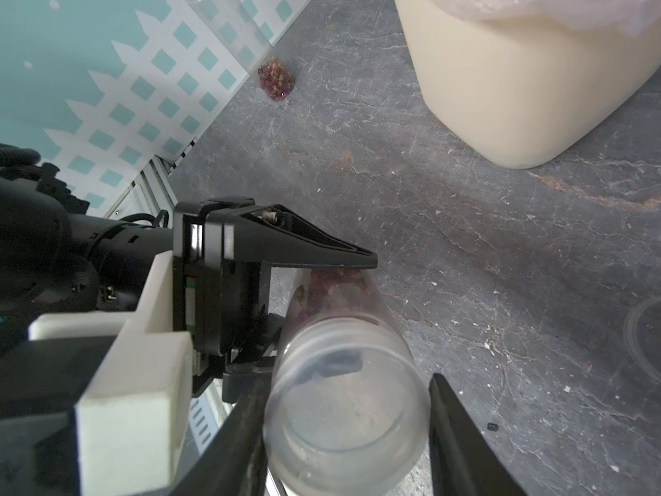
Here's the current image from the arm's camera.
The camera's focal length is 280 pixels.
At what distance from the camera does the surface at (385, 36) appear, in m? Approximately 0.410 meters
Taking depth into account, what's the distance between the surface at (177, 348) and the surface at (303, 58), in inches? Approximately 20.5 inches
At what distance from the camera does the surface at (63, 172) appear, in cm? Approximately 55.0 centimeters
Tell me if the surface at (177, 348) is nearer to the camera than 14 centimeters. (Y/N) Y
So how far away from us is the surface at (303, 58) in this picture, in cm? Approximately 48.4 centimeters
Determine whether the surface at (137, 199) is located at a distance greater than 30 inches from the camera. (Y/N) N
